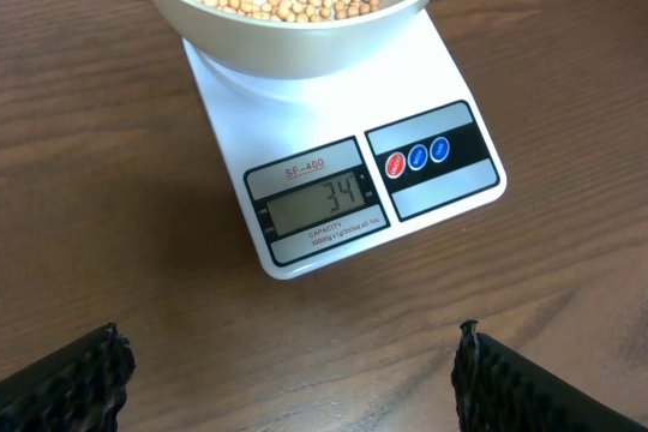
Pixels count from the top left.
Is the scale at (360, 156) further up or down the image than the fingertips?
up
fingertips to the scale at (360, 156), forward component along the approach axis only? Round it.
~14 centimeters
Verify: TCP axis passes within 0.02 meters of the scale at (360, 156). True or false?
false
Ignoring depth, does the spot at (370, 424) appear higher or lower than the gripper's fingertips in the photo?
lower
